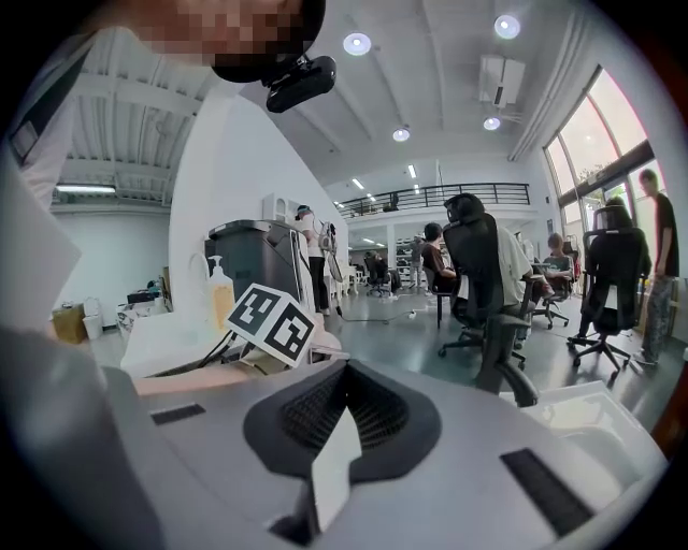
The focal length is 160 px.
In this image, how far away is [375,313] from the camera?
2548 mm

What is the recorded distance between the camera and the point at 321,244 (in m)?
1.983

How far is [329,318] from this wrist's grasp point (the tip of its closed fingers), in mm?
2267

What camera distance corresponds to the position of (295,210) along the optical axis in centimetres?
262.0

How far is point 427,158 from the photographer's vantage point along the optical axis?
4.855 meters

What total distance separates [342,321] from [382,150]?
6749 mm

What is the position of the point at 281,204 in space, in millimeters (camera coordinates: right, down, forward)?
(-1057, -1195, 2324)

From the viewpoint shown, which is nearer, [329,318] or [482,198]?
[329,318]

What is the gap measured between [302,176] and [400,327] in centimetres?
336.3

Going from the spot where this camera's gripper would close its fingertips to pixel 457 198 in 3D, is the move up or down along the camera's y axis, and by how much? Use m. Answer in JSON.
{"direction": "up", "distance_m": 0.581}

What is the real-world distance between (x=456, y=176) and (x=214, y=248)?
7219 millimetres

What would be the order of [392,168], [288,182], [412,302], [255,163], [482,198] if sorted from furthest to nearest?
[392,168]
[482,198]
[412,302]
[288,182]
[255,163]

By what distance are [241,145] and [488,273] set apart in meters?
3.188

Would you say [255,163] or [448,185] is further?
[448,185]

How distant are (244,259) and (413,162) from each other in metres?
6.941

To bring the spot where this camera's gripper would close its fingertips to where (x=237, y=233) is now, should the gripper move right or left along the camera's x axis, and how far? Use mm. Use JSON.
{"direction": "left", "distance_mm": 687}

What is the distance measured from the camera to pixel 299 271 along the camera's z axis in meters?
1.202

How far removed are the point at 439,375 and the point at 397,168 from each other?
7521 mm

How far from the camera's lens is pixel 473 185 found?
4.309 m

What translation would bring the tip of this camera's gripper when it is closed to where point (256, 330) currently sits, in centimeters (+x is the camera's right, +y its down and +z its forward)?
(-8.7, -0.1, 4.3)

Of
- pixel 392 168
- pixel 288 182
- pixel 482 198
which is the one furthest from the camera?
pixel 392 168

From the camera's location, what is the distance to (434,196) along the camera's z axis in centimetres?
532.4

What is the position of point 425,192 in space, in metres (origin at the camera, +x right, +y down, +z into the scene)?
(2.860, -3.233, 5.244)

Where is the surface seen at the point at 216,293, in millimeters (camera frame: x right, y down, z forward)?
(-476, 50, 492)

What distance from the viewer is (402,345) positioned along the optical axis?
4.686 feet

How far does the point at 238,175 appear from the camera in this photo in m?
1.744

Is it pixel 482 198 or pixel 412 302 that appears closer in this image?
pixel 412 302
